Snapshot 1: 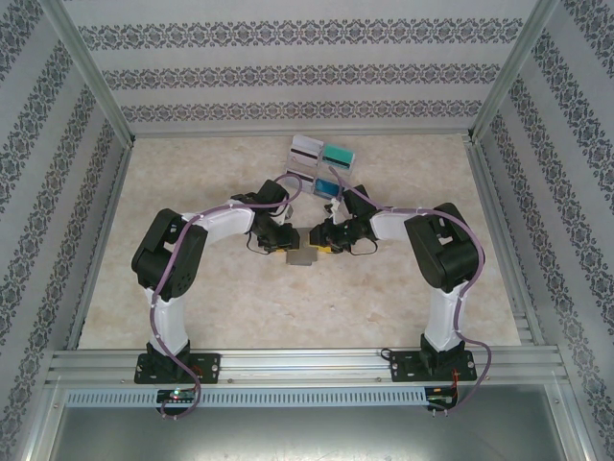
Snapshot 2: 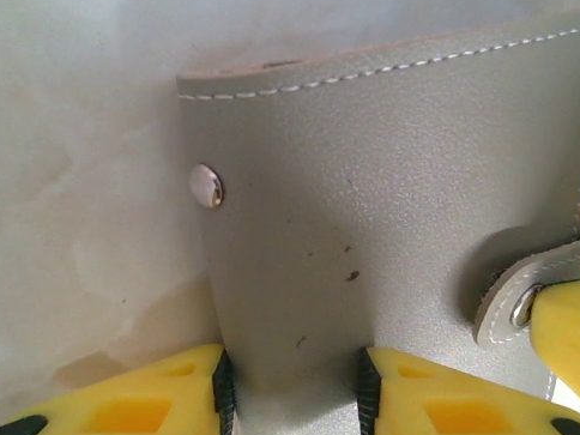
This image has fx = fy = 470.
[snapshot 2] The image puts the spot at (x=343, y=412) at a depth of 9.4 centimetres.
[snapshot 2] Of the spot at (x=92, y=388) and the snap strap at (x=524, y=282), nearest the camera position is the spot at (x=92, y=388).
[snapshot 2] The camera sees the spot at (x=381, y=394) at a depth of 7.5 centimetres.
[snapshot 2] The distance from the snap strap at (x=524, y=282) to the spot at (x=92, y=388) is 8.0 centimetres.
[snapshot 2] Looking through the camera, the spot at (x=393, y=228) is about 8.1 centimetres away.
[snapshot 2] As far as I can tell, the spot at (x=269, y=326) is 8.0 centimetres from the camera.
